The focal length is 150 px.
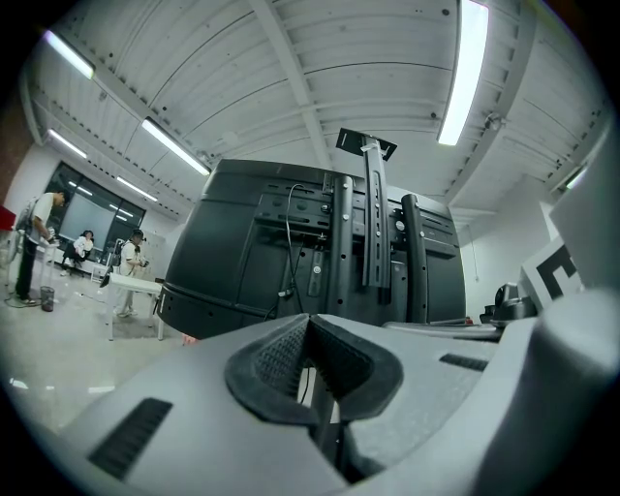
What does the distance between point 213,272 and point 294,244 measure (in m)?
0.251

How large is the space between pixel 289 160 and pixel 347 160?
2.811ft

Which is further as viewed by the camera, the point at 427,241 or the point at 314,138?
the point at 314,138

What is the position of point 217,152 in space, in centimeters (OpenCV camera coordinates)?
(-145.4, -148.9, 185.1)

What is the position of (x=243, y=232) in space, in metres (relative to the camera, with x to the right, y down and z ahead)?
(-0.206, -0.043, 0.432)

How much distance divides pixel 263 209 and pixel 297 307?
0.270 metres

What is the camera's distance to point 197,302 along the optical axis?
0.340 m

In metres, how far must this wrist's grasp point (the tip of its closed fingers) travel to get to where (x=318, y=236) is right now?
0.286

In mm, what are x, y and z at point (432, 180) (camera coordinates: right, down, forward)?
(1955, -1060, 1820)

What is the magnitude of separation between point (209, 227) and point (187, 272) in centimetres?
16.3

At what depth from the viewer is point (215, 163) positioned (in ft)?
6.798

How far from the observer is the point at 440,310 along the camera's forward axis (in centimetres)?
40.5

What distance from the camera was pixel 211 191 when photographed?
0.486 m

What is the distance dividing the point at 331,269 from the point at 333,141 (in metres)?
1.935

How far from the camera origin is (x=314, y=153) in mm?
1835

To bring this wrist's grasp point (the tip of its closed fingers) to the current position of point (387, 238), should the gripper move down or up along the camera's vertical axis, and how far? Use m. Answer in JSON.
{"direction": "up", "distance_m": 0.076}

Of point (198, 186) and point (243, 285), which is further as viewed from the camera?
point (198, 186)

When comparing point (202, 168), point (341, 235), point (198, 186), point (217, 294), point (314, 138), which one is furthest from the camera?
point (198, 186)

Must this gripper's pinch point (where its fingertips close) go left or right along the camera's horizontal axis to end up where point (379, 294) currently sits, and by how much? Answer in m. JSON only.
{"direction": "right", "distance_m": 0.185}

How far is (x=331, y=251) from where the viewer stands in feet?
1.039

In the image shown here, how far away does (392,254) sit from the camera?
1.273 ft

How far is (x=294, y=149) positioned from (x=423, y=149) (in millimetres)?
1725

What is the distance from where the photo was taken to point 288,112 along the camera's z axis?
111.6 cm

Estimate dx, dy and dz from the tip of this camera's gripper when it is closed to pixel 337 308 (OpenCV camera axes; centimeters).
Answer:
(4.6, 6.7, 16.1)

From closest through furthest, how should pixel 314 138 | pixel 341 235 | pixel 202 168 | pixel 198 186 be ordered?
pixel 341 235 → pixel 314 138 → pixel 202 168 → pixel 198 186

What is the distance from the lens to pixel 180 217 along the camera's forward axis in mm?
4299

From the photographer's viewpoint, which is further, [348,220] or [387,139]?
[387,139]
